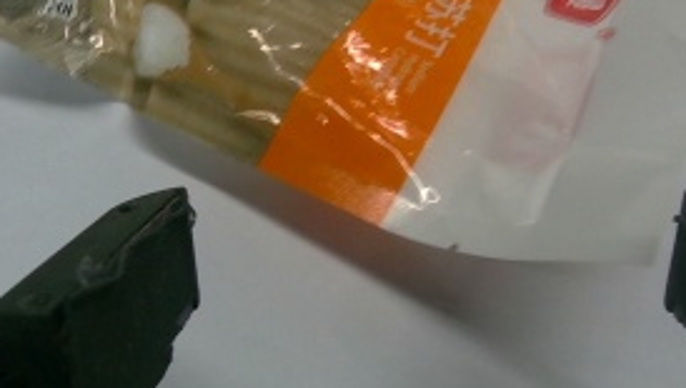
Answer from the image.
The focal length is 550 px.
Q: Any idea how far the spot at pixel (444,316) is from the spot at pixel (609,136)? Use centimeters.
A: Estimated: 6.2 cm.
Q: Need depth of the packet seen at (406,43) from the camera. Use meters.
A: 0.160 m.
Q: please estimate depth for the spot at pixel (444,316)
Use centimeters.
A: Looks like 14.4 cm.
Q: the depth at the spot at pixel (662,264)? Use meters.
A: 0.151 m or so.
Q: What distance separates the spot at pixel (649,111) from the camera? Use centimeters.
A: It's about 12.5 cm away.
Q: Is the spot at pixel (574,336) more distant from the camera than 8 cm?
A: Yes.
